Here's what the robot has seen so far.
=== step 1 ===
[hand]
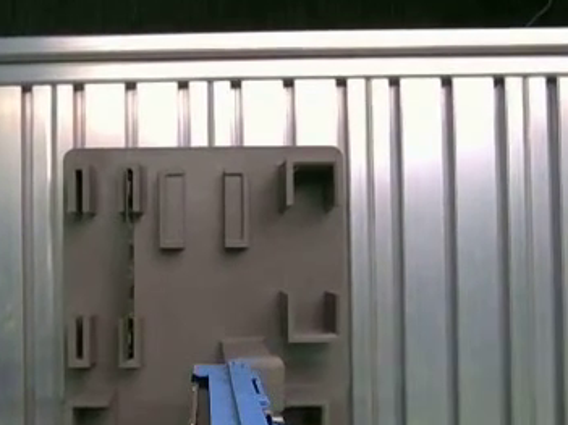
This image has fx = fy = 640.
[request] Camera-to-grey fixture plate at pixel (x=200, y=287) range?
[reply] about 46.2 cm
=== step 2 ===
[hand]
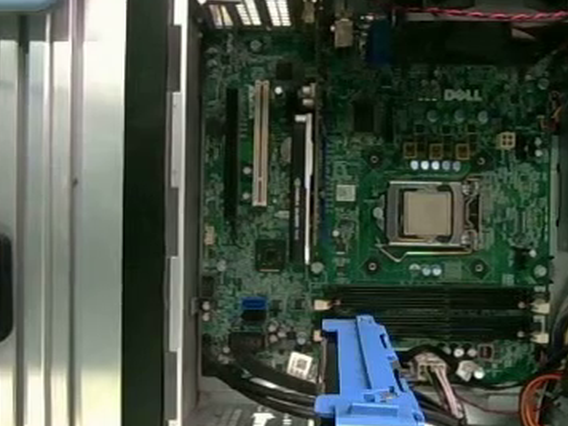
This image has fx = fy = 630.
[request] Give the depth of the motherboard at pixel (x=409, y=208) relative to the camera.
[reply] about 43.2 cm
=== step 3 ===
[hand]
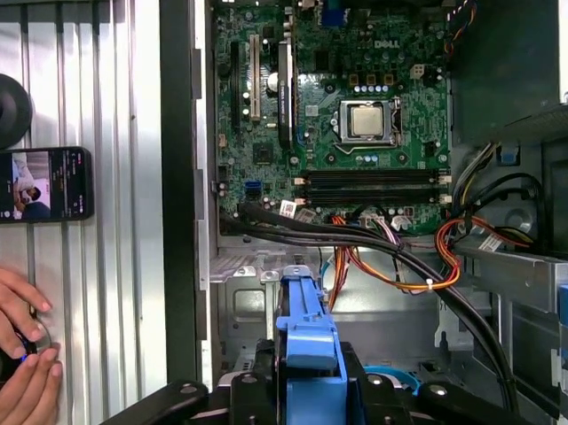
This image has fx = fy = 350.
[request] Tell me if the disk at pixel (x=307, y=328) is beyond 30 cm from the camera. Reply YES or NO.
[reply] NO
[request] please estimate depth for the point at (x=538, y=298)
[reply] about 24.2 cm
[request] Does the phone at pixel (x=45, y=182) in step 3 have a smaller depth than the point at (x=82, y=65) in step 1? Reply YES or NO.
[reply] YES
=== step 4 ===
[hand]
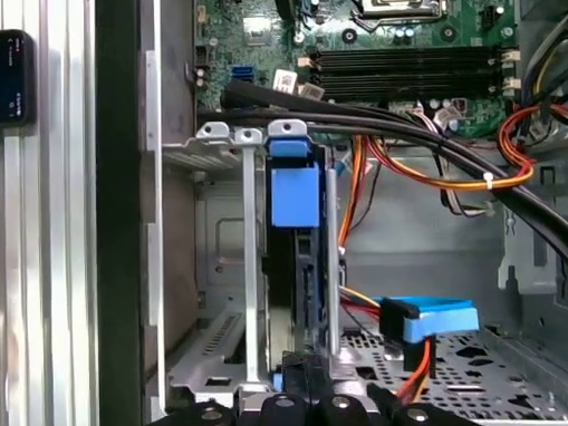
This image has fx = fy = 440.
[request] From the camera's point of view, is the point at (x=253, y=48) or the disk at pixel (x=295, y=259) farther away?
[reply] the point at (x=253, y=48)
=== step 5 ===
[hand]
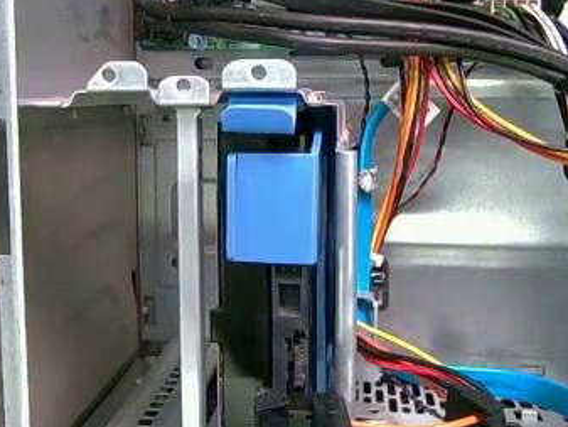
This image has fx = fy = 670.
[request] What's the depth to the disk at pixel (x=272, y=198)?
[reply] about 15.7 cm
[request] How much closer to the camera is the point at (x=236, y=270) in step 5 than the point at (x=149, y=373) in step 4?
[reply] 2.8 cm
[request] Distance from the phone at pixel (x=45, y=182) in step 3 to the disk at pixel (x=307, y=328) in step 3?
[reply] about 36.7 cm
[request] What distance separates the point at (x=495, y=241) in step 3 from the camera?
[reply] about 32.8 cm
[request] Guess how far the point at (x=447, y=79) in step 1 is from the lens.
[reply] about 50.9 cm
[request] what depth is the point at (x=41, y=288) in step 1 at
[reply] about 45.8 cm
